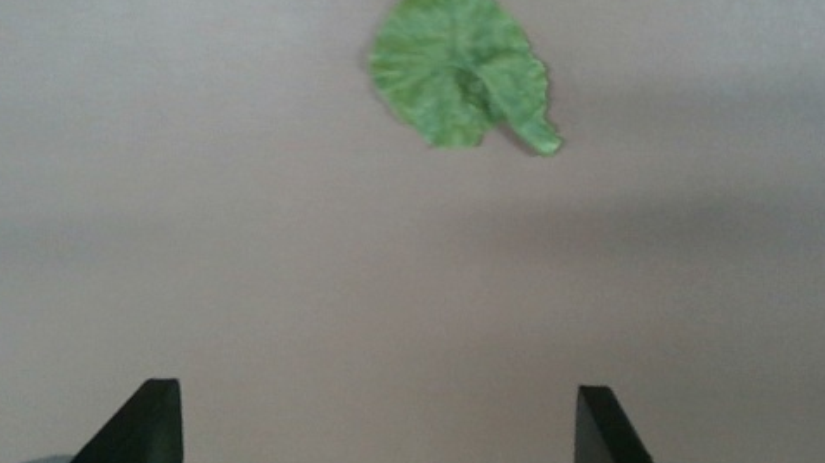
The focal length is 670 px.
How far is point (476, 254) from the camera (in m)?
0.490
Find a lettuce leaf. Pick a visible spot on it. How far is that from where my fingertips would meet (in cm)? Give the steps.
Where the fingertips would meet: pixel (380, 417), depth ~ 16.4 cm
Lettuce leaf: pixel (460, 66), depth ~ 46.2 cm
Forward = object depth - fingertip depth = 46.2 - 16.4 = 29.8 cm
Right of the fingertips ~ 3.7 cm
Down from the fingertips ~ -13.0 cm
Distance = sqrt(forward**2 + right**2 + down**2) = sqrt(29.8**2 + 3.7**2 + (-13.0)**2) = 32.7 cm
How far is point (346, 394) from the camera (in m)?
0.508
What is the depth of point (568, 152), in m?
0.479
